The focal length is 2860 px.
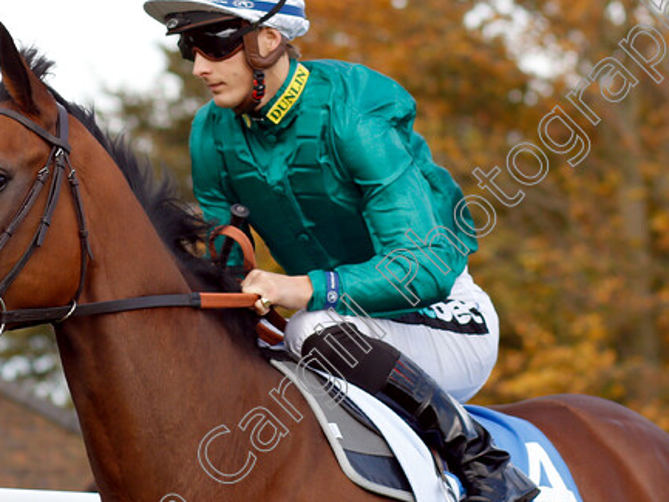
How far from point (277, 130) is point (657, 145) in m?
25.9

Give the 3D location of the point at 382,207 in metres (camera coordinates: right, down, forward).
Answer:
(0.12, -0.11, 7.31)

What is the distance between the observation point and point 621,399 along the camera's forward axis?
104 ft

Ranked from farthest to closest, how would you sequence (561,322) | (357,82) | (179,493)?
(561,322) > (357,82) > (179,493)

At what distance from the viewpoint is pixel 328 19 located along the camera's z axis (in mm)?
33793

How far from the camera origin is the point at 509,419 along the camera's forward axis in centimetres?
816

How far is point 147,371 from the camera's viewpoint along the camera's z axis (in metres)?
6.52

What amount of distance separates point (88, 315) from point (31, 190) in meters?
0.38

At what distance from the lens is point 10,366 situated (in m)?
52.5

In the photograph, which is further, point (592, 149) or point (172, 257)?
point (592, 149)

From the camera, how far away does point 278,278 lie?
7055 mm

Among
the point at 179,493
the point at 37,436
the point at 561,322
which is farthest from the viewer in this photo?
the point at 561,322

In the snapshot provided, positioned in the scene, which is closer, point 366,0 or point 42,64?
point 42,64

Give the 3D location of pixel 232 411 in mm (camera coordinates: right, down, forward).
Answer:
(-242, 382, 6791)

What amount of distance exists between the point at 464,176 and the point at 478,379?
2445cm

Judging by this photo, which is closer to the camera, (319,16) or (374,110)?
(374,110)

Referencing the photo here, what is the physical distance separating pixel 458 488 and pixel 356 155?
907mm

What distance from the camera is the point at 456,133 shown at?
3380 cm

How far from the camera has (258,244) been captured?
1246 inches

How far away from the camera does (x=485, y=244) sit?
107 ft

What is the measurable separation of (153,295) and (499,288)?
2533cm

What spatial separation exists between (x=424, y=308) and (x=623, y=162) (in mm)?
25101

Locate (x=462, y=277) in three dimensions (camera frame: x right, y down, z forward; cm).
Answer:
(38, 8, 845)
